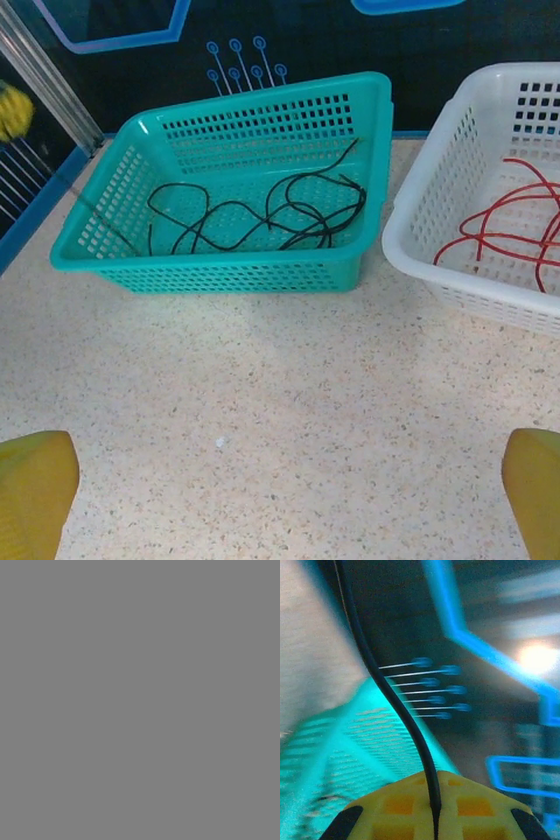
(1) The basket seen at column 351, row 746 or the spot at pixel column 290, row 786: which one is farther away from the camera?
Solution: the basket seen at column 351, row 746
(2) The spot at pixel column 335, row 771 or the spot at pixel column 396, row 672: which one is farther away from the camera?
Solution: the spot at pixel column 396, row 672
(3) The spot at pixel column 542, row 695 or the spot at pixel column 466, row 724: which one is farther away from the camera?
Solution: the spot at pixel column 466, row 724
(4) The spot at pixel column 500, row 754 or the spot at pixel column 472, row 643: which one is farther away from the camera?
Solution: the spot at pixel column 500, row 754
